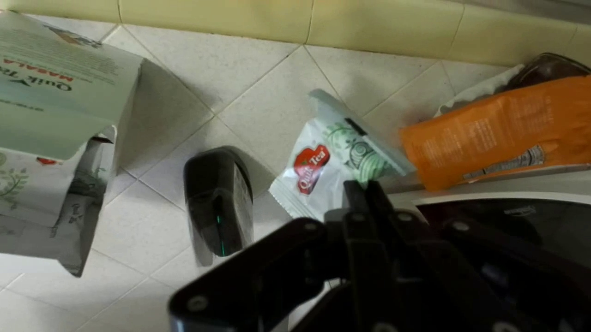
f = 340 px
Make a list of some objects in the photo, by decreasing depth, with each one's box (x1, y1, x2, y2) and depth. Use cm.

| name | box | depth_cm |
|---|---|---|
| white appliance | [388, 170, 591, 268] | 42.4 |
| orange bag | [399, 76, 591, 190] | 33.1 |
| black plastic bottle | [184, 147, 253, 266] | 29.0 |
| white tea packet | [0, 194, 94, 273] | 25.2 |
| white tea packet | [0, 143, 86, 227] | 23.6 |

